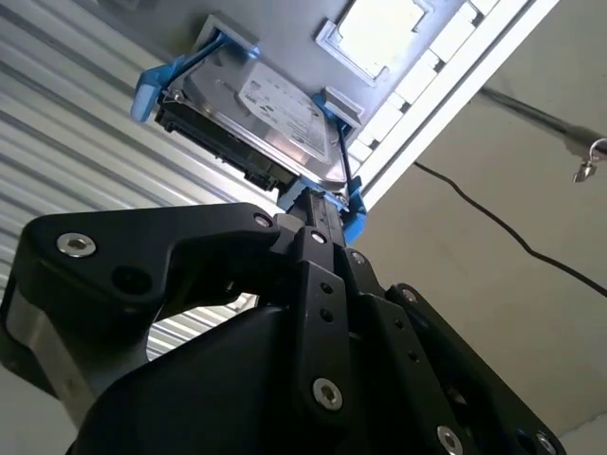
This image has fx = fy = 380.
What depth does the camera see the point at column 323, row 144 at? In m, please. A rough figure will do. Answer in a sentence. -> Relative to the camera, the point at column 323, row 144 sits at a depth of 0.22m.
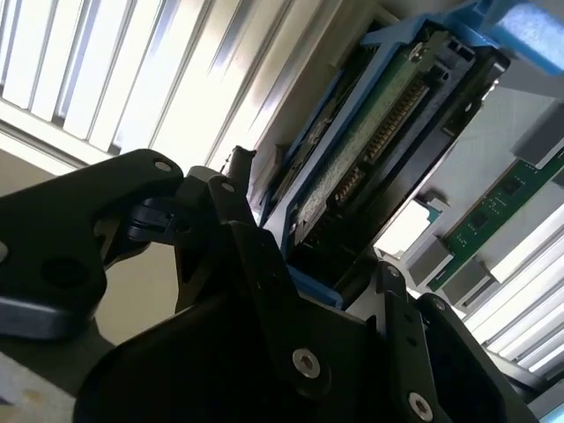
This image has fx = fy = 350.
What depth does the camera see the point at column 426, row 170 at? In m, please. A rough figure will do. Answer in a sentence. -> Relative to the camera, the point at column 426, row 170 sits at a depth of 0.11m.
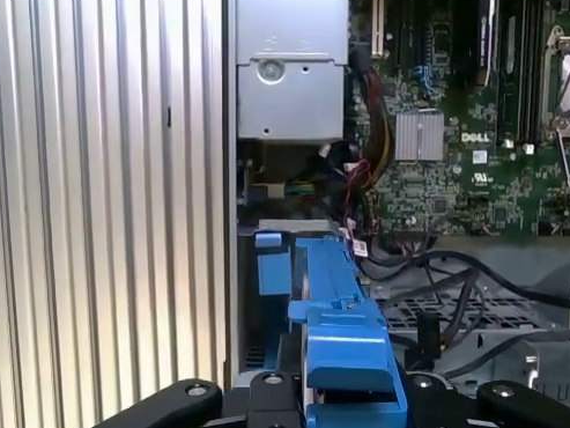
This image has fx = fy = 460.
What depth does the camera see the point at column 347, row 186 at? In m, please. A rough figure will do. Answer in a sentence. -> Relative to the camera, the point at column 347, row 186 sits at a depth of 0.38m.
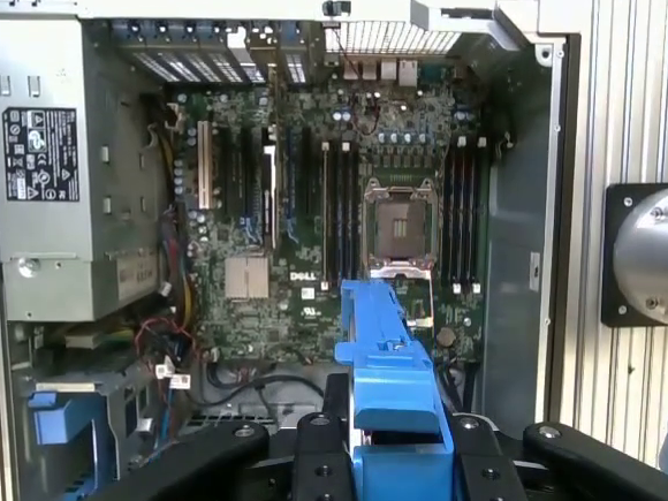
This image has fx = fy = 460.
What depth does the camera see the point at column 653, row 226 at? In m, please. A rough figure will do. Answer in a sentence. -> Relative to the camera, the point at column 653, row 226 sits at a depth of 0.46m.
